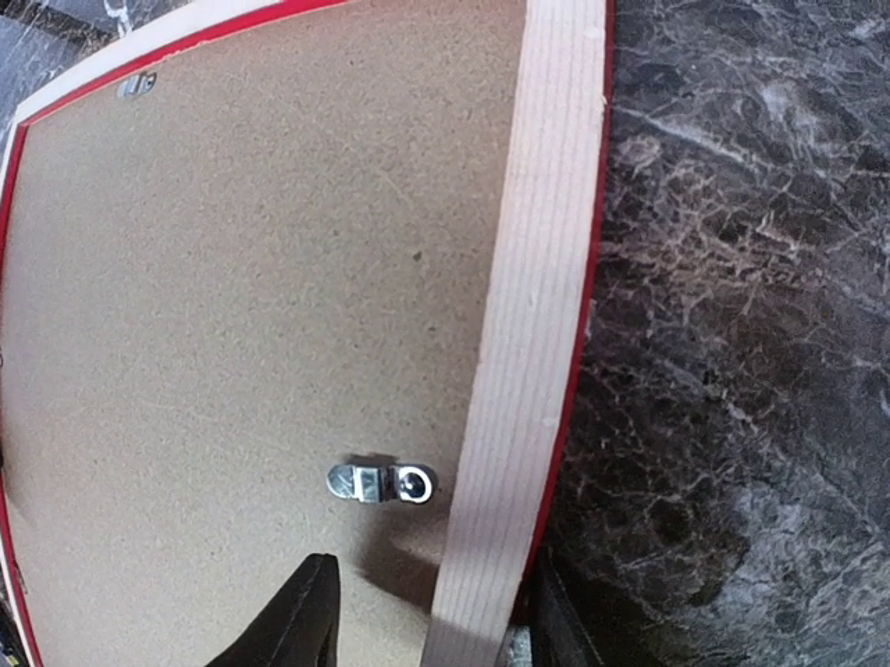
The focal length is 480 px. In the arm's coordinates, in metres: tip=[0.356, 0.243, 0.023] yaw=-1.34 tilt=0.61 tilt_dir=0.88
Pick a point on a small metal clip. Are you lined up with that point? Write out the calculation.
Small metal clip: at (351, 480)
Going straight down, the gripper lands at: (434, 575)
Gap right in the picture ≈ -0.023 m
Gap up in the picture ≈ 0.019 m
Picture right, in the arm's axes = (cos(yaw), sin(yaw)) = (cos(-1.34), sin(-1.34)) = (0.229, -0.973)
Picture up, in the arm's axes = (-sin(yaw), cos(yaw)) = (0.973, 0.229)
Move = gap right × picture right + gap up × picture up = -0.023 × (0.229, -0.973) + 0.019 × (0.973, 0.229) = (0.013, 0.027) m
Target = tip + move = (0.356, 0.243) + (0.013, 0.027) = (0.369, 0.270) m
Length of the move = √(0.013² + 0.027²) = 0.030 m
Lined up (within 0.02 m)? 0.030 ≥ 0.02, so no
